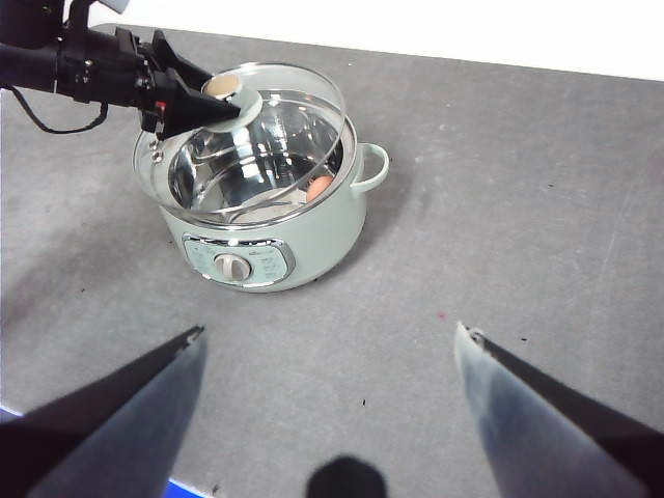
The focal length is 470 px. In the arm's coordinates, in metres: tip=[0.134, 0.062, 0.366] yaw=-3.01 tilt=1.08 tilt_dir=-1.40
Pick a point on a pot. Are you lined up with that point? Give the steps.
Pot: pixel (312, 244)
Spot straight below the gripper: below the image
Offset right in the image ≈ -0.046 m
Offset up in the image ≈ 0.264 m
Image right, in the arm's axes = (cos(yaw), sin(yaw)) = (cos(-3.01), sin(-3.01)) = (-0.991, -0.131)
Image up, in the arm's axes = (-sin(yaw), cos(yaw)) = (0.131, -0.991)
Move = offset right × image right + offset up × image up = -0.046 × (-0.991, -0.131) + 0.264 × (0.131, -0.991) = (0.080, -0.256) m
Target = tip + move = (0.134, 0.062) + (0.080, -0.256) = (0.214, -0.194) m
Length of the move = √(0.080² + (-0.256)²) = 0.268 m
Lined up (within 0.02 m)? 0.268 ≥ 0.02, so no
